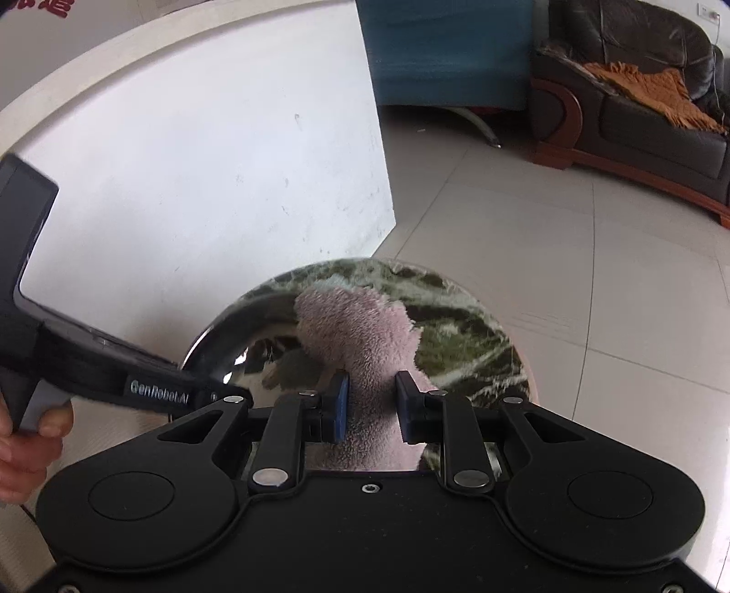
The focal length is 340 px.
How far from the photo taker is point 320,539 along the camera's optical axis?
4.2 cm

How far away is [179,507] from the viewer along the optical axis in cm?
4.3

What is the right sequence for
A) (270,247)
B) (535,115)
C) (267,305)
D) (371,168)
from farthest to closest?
(535,115) > (371,168) > (270,247) > (267,305)

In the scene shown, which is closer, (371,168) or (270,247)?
(270,247)

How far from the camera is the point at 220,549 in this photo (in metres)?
0.036

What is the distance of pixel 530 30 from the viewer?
122.4cm

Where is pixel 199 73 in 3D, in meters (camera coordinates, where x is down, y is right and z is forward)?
(-0.343, -0.261, 0.386)

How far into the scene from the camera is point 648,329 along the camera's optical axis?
2.293ft

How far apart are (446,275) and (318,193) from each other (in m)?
0.432

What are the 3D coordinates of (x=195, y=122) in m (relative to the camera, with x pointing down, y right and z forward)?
(-0.272, -0.269, 0.422)

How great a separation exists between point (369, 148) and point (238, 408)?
90.2 cm

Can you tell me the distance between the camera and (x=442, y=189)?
124.9 cm

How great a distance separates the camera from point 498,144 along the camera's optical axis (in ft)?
4.666

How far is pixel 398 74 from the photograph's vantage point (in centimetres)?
140.4

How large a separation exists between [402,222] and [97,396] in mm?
1117

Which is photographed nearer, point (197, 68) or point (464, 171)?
point (197, 68)

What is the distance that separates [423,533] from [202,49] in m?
0.590
